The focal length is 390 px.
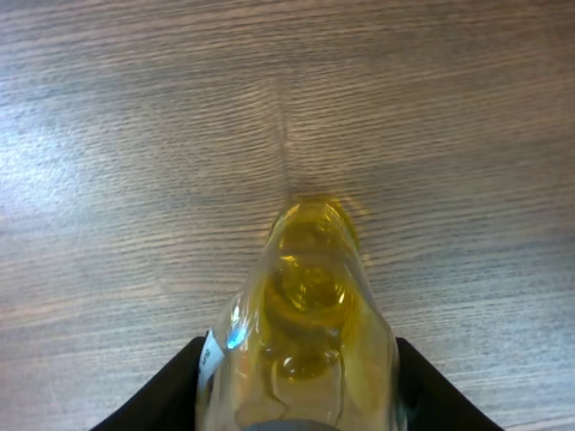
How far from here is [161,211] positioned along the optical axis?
0.655ft

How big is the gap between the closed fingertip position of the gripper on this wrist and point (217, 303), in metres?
0.12

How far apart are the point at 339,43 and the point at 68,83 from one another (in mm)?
129

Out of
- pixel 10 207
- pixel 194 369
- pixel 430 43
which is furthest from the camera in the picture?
pixel 10 207

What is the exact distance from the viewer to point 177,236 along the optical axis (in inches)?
7.98

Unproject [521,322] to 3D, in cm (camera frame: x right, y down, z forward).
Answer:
(13.1, 6.0, 21.1)

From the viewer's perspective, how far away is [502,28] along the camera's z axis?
0.573 feet

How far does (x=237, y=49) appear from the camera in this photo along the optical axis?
18.0cm

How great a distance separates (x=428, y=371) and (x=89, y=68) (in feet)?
0.62

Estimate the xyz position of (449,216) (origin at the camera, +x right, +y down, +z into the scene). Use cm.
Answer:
(8.4, 0.0, 19.7)

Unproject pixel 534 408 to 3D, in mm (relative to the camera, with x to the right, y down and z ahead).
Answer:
(149, 116, 226)

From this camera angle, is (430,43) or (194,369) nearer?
(194,369)

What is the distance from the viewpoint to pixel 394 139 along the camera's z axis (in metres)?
0.19

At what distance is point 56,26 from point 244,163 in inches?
4.13

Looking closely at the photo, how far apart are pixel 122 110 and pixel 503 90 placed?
0.18m

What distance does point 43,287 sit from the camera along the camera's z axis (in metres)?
0.21

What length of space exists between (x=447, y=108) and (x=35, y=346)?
0.25 meters

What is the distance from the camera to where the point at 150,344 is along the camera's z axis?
21.9cm

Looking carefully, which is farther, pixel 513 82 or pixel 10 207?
pixel 10 207

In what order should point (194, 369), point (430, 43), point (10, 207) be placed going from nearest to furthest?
point (194, 369)
point (430, 43)
point (10, 207)

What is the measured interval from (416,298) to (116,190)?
0.546 ft

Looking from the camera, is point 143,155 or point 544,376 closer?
point 143,155

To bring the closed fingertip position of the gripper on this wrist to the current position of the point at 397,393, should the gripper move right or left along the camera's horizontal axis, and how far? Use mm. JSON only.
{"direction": "right", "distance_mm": 21}

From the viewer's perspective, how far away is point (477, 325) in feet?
0.70

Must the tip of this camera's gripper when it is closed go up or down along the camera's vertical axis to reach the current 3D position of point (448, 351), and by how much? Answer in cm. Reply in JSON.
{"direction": "down", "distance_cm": 4.3}

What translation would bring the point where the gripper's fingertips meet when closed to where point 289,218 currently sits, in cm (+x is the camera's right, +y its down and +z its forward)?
(-0.2, -3.3, 10.3)

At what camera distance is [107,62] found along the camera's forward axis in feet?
0.60
